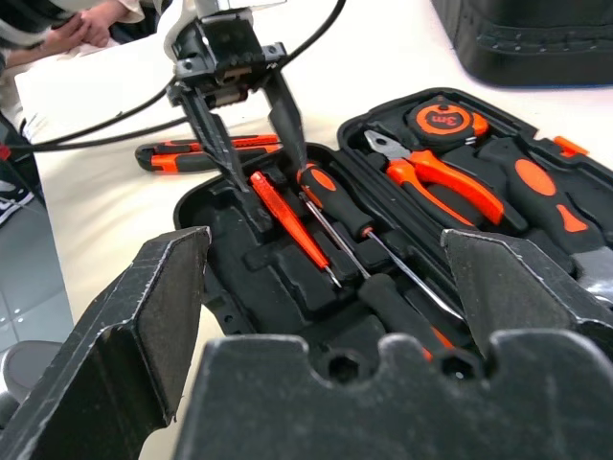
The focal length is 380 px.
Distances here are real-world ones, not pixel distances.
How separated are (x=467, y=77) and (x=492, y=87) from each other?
0.03 m

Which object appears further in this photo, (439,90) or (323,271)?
(439,90)

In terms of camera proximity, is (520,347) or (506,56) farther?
(506,56)

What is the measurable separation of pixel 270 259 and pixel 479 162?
0.576ft

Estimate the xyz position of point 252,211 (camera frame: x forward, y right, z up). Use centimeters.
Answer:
(28.4, -3.8, 1.2)

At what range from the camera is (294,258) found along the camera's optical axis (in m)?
0.25

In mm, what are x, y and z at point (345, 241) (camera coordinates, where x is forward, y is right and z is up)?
(261, 29, -10)

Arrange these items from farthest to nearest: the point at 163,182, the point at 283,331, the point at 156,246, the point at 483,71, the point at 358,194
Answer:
1. the point at 483,71
2. the point at 163,182
3. the point at 358,194
4. the point at 283,331
5. the point at 156,246

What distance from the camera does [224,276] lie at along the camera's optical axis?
0.869 ft

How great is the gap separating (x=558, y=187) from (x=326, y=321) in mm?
188

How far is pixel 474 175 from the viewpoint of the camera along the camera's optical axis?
284mm

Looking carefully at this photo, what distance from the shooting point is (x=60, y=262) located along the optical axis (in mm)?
296

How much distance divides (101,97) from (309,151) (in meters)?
0.31

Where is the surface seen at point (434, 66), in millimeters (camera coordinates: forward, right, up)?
(442, 152, 186)

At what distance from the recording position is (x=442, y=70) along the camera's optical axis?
435mm

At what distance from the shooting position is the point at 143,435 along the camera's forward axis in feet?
0.21

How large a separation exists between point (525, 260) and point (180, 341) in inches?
2.59

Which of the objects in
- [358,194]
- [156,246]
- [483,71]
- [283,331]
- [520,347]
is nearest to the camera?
[520,347]

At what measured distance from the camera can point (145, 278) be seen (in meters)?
0.07

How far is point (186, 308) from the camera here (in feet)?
0.26

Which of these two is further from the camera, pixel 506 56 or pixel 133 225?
pixel 506 56

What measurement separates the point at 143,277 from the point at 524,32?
0.42 meters

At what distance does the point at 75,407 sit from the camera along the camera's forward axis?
0.05 metres
